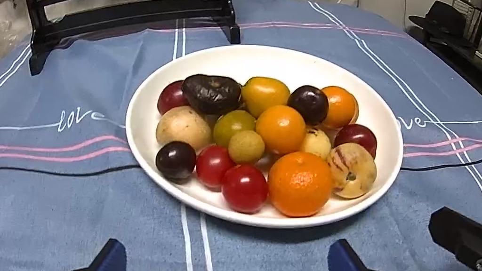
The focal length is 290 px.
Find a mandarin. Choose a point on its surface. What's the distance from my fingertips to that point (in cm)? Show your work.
Where the fingertips would meet: pixel (225, 238), depth ≈ 13.1 cm
Mandarin: pixel (300, 185), depth ≈ 18.2 cm
Forward = object depth − fingertip depth = 18.2 − 13.1 = 5.1 cm
Right of the fingertips ≈ 4.9 cm
Down from the fingertips ≈ -2.0 cm
Total distance = √(forward² + right² + down²) = √(5.1² + 4.9² + (-2.0)²) = 7.3 cm
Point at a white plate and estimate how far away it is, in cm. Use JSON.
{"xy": [381, 109], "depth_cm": 26.5}
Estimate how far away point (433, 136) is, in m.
0.28
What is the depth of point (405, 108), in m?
0.31
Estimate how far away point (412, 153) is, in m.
0.26
